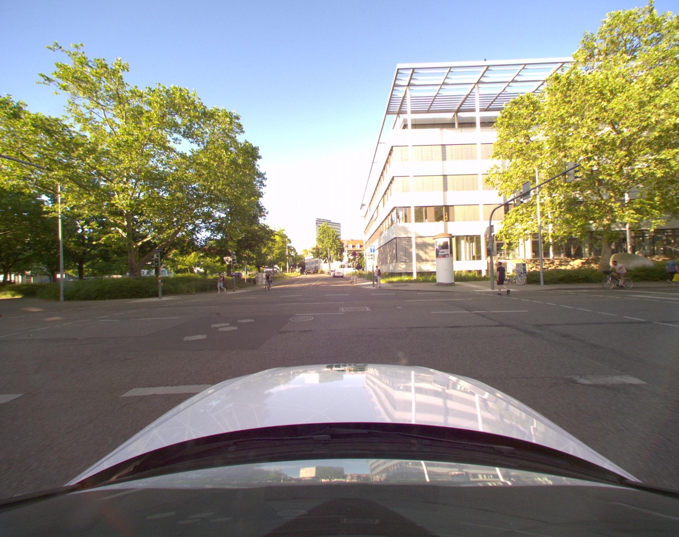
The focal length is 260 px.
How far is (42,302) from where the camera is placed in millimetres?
18648

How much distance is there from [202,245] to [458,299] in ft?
90.7

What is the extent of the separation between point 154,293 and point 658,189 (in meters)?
42.0

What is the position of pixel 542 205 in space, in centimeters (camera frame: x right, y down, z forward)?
(1606, -488, 1993)

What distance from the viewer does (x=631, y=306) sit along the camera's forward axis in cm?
860

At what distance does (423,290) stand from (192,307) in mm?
14091

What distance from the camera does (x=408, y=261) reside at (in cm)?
3133

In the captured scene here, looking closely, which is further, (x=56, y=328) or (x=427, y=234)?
(x=427, y=234)

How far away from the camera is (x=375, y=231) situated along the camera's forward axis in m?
51.3

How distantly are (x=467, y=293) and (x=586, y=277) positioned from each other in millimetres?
10757

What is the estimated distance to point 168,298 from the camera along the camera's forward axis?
18.7m

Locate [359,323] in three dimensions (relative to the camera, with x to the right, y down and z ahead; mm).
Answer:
(553, 1491, 7037)

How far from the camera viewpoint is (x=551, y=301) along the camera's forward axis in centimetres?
1032

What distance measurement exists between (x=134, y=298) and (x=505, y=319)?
22.8 metres

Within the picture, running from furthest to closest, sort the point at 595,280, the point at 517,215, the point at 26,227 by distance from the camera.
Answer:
1. the point at 26,227
2. the point at 517,215
3. the point at 595,280

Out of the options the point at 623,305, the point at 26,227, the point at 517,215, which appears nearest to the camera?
the point at 623,305

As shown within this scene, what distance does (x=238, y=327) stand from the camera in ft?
24.0

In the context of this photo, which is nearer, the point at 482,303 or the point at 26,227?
the point at 482,303

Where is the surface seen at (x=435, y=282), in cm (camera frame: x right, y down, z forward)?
(895, 129, 2361)

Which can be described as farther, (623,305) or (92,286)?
(92,286)

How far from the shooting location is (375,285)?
24361mm

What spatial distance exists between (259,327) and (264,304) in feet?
18.0

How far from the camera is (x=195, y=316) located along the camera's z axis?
944 centimetres
